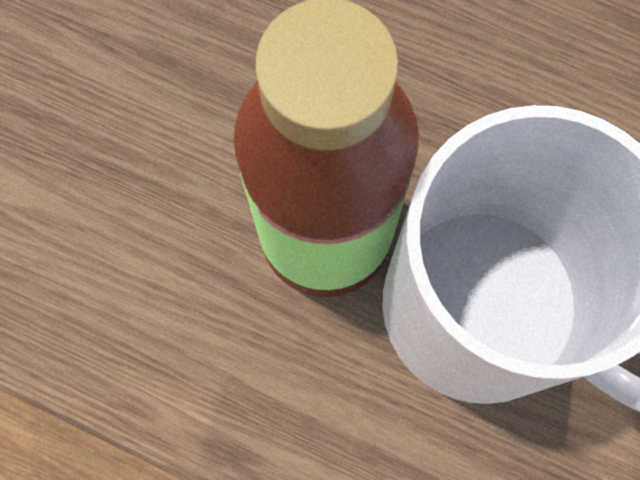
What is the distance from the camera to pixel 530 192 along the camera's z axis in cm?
28.8

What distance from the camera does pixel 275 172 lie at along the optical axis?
0.211 meters

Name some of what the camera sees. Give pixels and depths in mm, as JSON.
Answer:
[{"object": "bottle", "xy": [326, 146], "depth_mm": 192}]

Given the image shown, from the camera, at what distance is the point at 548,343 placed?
1.017 feet

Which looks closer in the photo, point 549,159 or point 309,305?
point 549,159

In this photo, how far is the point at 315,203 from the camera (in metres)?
0.214

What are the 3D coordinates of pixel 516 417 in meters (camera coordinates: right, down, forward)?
(0.069, 0.062, 0.308)

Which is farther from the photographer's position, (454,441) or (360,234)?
(454,441)

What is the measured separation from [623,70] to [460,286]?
0.109 metres

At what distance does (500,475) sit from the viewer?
0.994ft

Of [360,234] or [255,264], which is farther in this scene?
[255,264]

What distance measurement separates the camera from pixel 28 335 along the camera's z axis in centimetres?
31.6

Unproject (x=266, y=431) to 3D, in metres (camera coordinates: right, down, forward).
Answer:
(-0.019, 0.067, 0.307)

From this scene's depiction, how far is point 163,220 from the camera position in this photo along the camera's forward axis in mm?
326

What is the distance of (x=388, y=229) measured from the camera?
0.258m

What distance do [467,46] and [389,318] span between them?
11.7 cm

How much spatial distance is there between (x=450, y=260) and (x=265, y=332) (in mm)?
72

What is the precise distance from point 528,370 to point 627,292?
0.059 metres
